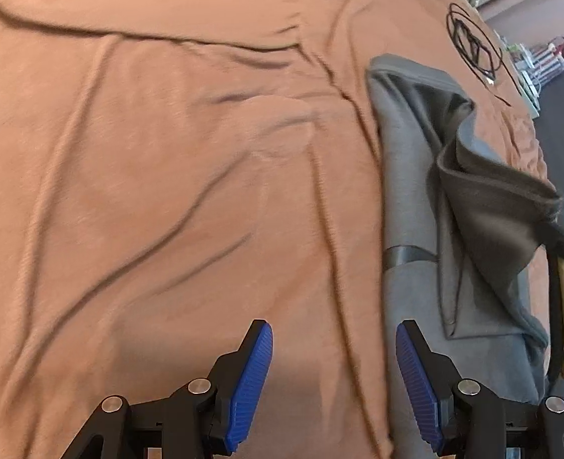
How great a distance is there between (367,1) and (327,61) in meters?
0.208

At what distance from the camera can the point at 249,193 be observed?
164mm

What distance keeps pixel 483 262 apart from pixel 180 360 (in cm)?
21.9

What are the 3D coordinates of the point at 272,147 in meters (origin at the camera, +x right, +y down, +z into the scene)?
(-0.006, -0.047, 0.177)

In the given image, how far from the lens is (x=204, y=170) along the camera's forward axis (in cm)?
15.0

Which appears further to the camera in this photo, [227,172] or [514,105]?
[514,105]

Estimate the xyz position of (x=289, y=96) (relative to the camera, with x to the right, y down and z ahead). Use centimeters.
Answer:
(0.3, -8.9, 19.5)

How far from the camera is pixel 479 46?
522 mm

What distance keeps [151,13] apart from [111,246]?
15.0 centimetres

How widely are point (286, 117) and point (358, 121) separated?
0.223 feet

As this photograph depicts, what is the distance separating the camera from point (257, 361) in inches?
3.71

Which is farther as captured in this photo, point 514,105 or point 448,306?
point 514,105

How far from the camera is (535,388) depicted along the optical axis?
0.214 m

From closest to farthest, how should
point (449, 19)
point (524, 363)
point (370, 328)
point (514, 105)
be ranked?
1. point (370, 328)
2. point (524, 363)
3. point (449, 19)
4. point (514, 105)

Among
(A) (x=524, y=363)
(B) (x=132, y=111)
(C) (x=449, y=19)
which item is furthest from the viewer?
(C) (x=449, y=19)

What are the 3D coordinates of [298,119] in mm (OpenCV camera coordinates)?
(9, -71, 190)

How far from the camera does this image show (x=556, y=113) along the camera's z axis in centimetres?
110.0

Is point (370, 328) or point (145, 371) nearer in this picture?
point (145, 371)

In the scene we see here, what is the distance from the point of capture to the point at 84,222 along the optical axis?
0.375ft

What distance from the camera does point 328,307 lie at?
16.9 cm

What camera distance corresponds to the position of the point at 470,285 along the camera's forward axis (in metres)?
0.206

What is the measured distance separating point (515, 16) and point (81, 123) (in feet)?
6.094

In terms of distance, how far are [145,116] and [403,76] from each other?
210 mm
